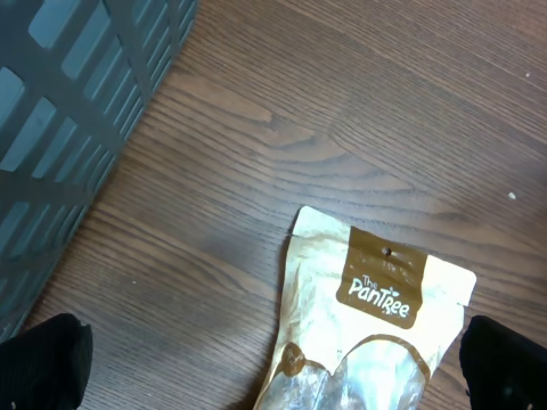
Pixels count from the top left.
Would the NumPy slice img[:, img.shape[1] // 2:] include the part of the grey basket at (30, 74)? no
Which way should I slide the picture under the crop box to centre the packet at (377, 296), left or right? left
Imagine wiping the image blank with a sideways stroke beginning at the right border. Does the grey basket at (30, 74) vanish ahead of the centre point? no
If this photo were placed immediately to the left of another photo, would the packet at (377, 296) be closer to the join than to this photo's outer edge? yes
